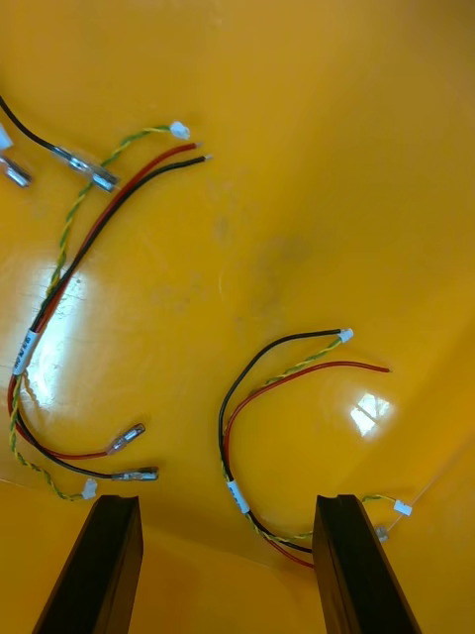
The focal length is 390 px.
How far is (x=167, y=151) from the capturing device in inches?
5.44

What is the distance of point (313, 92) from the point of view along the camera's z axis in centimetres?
13.2

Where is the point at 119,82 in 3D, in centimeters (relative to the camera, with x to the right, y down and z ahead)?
(-3.7, -7.9, 13.1)

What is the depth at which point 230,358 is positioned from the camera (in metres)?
0.171

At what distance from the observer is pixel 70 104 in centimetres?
13.3

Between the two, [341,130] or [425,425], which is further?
[425,425]

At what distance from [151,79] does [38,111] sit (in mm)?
41

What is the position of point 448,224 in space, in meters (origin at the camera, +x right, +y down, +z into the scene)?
(0.085, -0.036, 0.150)

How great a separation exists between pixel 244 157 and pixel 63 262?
80 millimetres

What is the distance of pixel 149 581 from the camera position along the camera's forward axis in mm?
189

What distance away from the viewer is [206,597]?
195 mm

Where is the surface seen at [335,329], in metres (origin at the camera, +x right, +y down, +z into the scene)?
(0.045, 0.005, 0.166)

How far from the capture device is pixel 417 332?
167mm

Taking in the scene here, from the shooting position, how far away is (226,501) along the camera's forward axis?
202mm

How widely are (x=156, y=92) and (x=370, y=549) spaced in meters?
0.146

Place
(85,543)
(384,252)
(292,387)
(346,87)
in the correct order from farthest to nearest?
(292,387) > (384,252) > (346,87) > (85,543)

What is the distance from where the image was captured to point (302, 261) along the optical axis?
0.507 feet

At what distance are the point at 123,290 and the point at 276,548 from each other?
6.55 inches

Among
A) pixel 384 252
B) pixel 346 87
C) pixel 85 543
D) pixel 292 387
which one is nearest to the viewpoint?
pixel 85 543

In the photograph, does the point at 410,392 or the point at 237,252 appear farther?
the point at 410,392

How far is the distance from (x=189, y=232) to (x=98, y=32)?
0.070 m

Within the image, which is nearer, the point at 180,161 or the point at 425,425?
the point at 180,161

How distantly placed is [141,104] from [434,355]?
0.510 feet
